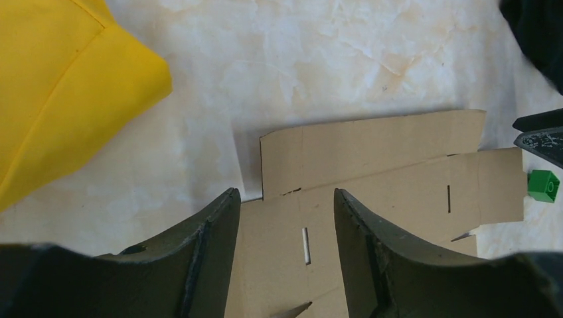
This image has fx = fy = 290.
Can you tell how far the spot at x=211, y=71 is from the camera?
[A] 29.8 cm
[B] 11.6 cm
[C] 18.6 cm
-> C
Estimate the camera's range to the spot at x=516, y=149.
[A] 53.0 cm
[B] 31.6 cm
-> B
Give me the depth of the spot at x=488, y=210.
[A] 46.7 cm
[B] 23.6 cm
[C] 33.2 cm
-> C
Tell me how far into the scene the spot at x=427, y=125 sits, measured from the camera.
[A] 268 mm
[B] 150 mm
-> A
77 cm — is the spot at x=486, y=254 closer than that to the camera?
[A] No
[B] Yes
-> B
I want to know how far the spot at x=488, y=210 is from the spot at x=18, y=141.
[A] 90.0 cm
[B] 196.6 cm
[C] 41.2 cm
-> C
